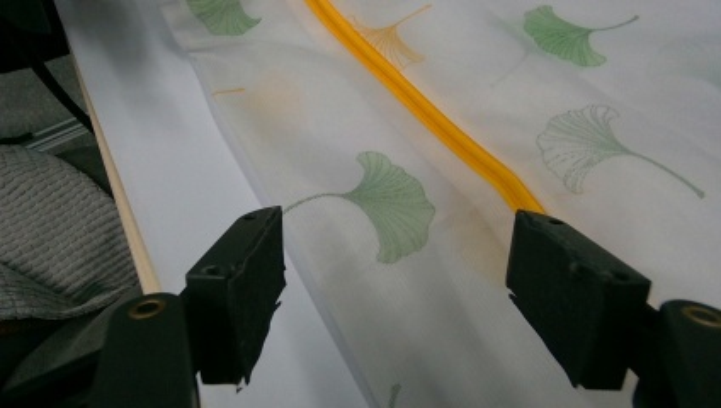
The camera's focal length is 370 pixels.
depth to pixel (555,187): 0.145 metres
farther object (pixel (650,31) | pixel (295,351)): pixel (650,31)
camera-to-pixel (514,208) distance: 0.141 metres
